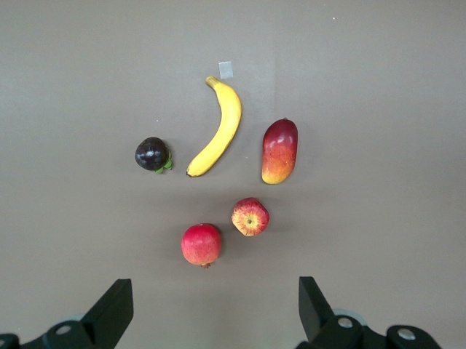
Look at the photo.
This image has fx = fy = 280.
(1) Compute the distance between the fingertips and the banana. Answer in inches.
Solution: 14.7
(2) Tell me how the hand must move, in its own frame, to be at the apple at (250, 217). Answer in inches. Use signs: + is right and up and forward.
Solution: [1.4, -1.5, 13.3]
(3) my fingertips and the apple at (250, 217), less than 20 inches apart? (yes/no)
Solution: Yes.
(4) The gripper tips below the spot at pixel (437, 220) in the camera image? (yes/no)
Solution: Yes.
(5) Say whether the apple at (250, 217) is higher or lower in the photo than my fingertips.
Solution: Higher.
